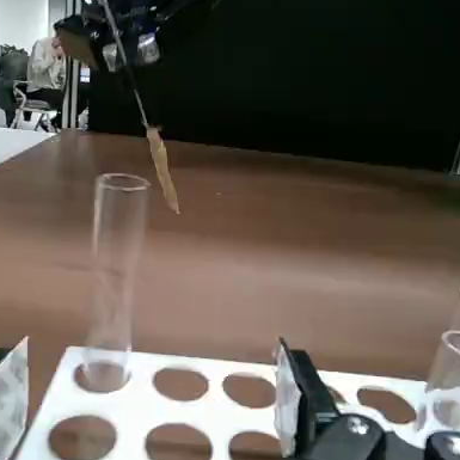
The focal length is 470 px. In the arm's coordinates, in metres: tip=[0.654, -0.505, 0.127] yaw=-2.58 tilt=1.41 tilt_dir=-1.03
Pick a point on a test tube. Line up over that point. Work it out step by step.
Test tube: at (121, 192)
Where the gripper would land: (146, 430)
Offset right in the picture: about -0.017 m
Offset up in the picture: about 0.031 m
Picture right, in the arm's axes = (cos(yaw), sin(yaw)) = (cos(-2.58), sin(-2.58)) = (-0.846, -0.533)
Picture up, in the arm's axes = (-sin(yaw), cos(yaw)) = (0.533, -0.846)
Move = offset right * picture right + offset up * picture up = -0.017 * (-0.846, -0.533) + 0.031 * (0.533, -0.846) = (0.031, -0.017) m
New position = tip + move = (0.654, -0.505) + (0.031, -0.017) = (0.685, -0.522) m
Length of the move = sqrt(0.031^2 + (-0.017)^2) = 0.035 m
Lined up before moving (within 0.02 m)? 0.035 >= 0.02, so no
